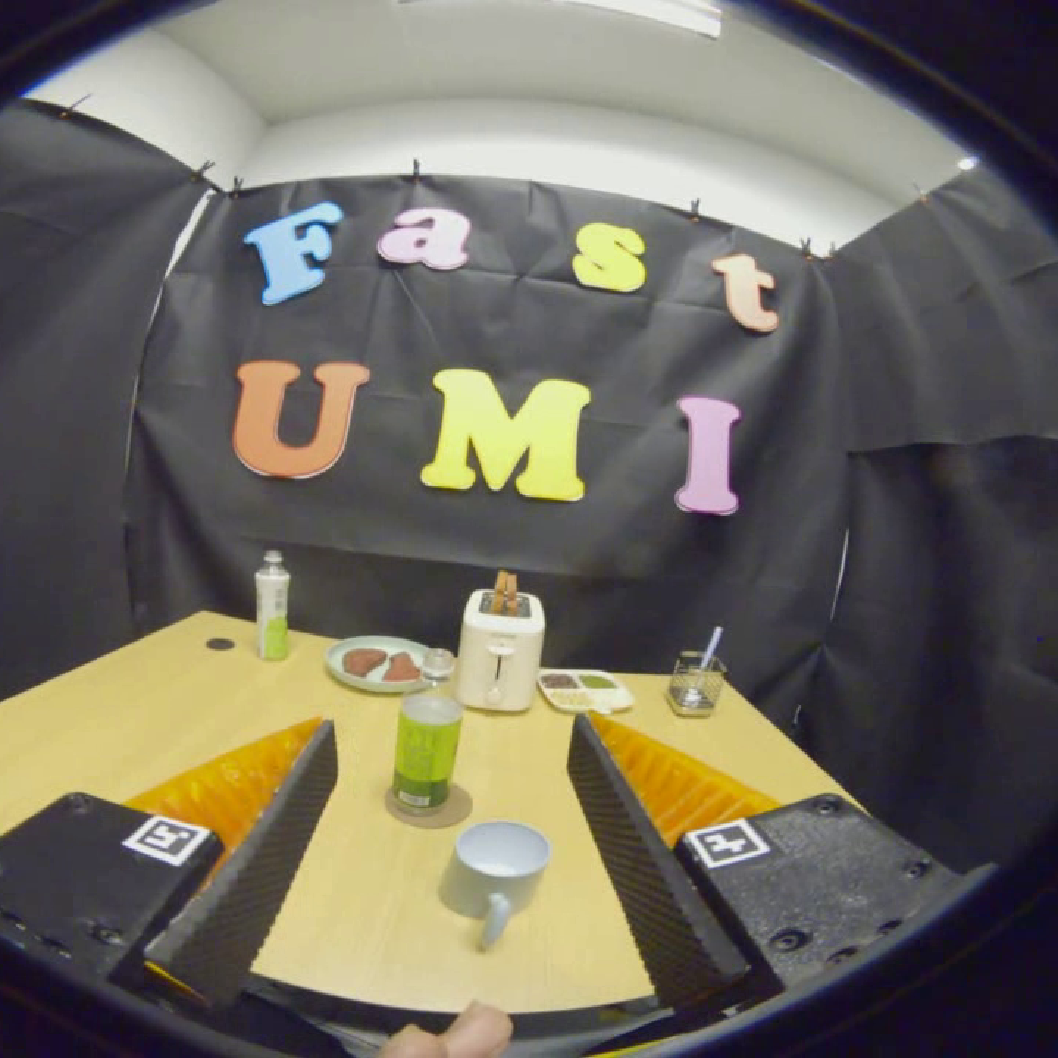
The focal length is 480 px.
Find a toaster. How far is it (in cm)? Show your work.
Position in the image: (500, 648)
Edge pixels: (461, 637), (542, 647)
Apparent span = sqrt((542 - 461)^2 + (647 - 637)^2) = 82 px
True span ≈ 12.2 cm
Depth = focal length * true span / apparent span = 480 * 12.2 / 82 = 71.4 cm
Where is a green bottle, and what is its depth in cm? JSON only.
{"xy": [426, 748], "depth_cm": 40.8}
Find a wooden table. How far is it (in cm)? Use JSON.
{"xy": [99, 733], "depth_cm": 39.8}
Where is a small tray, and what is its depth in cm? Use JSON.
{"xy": [585, 689], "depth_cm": 74.4}
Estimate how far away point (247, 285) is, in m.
0.96
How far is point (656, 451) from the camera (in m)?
0.96
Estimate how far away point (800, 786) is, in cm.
39.9
